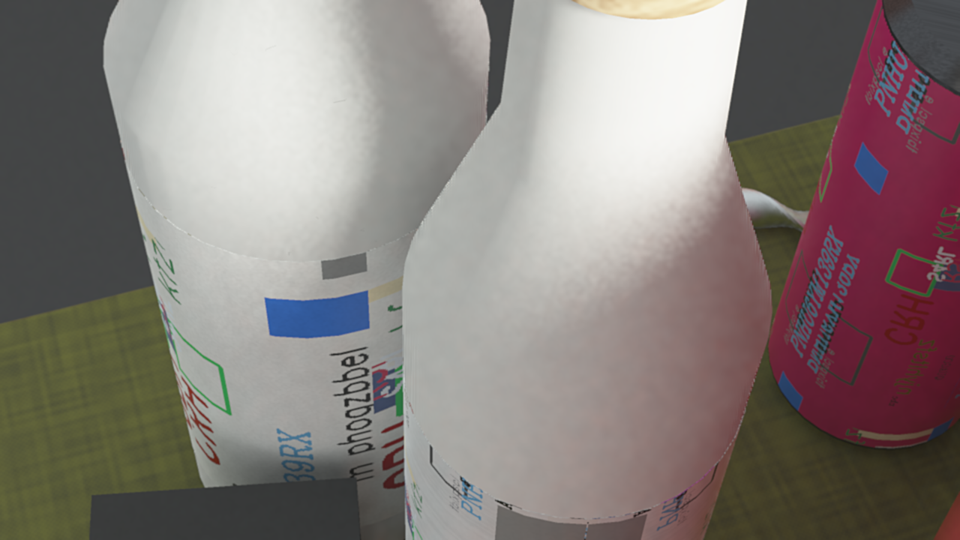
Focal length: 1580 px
Q: Pixel (44, 38) is how far from the camera, in mm?
A: Somewhere near 1587mm.
Q: Which one's nearer, pixel (361, 160) or pixel (703, 233)?
A: That's pixel (703, 233).
Q: I'd like the distance from the camera to pixel (417, 236). Measure in mm.
A: 257mm or so.
Q: From this vantage point, how far off is pixel (844, 318), in mm?
A: Roughly 362mm from the viewpoint.
Q: Say whether pixel (444, 442) sits closer to the lens than pixel (95, 211) does.
A: Yes
Q: I'd like to know the distance between pixel (95, 211) and pixel (703, 233). Measure in mm.
A: 1298mm or so.
